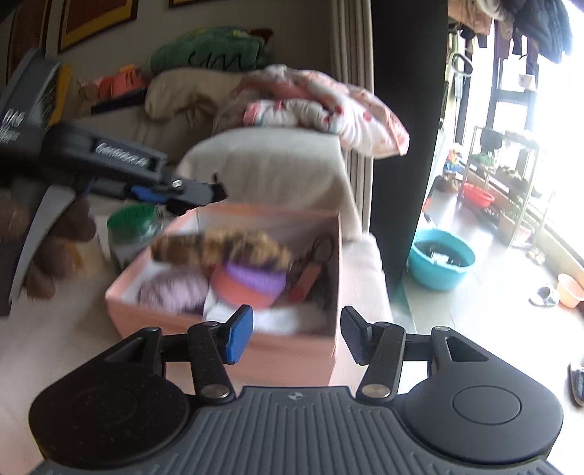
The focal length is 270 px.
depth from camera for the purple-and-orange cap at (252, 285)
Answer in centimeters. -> Looking through the camera, the purple-and-orange cap at (252, 285) is about 23.0 cm away.
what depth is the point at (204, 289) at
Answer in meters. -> The estimated depth of the point at (204, 289) from the camera is 0.235 m.
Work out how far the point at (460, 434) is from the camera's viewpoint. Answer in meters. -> The range from the camera to the point at (460, 434) is 0.037 m.
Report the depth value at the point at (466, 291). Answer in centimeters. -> From where the picture was taken, the point at (466, 291) is about 114.6 cm away.
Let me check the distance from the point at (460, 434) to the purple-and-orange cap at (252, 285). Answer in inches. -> From the point at (460, 434) to the purple-and-orange cap at (252, 285) it is 8.1 in.
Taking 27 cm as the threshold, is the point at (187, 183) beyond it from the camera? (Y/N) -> N
